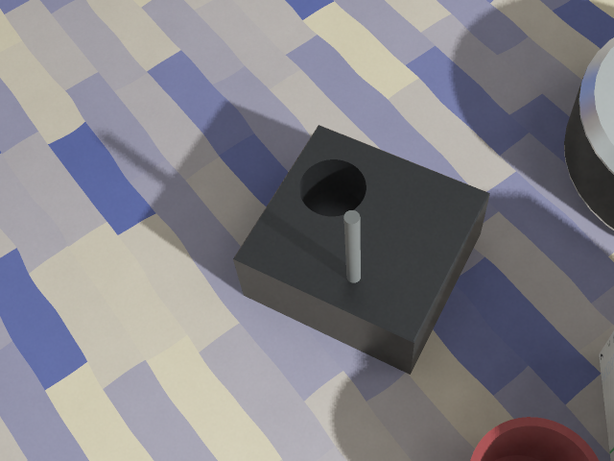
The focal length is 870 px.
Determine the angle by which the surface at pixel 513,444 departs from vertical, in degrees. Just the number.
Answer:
2
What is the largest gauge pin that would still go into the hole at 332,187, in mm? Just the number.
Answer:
22
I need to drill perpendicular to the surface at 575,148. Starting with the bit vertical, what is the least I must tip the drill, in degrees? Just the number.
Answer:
90
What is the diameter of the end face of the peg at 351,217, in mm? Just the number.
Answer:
4
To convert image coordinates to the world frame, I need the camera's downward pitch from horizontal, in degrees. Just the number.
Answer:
60
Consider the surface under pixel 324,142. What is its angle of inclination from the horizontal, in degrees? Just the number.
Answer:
0
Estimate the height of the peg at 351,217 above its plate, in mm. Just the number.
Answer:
37
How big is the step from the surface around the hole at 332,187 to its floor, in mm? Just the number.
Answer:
20
